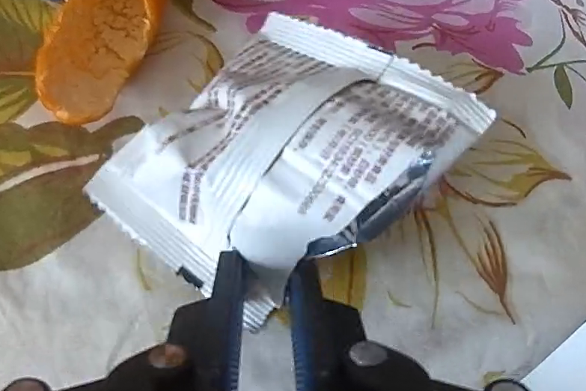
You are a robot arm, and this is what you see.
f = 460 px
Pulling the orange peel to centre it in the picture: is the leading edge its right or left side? Right.
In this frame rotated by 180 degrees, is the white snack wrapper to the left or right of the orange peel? Left.
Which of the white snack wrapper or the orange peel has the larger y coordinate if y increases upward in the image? The orange peel.
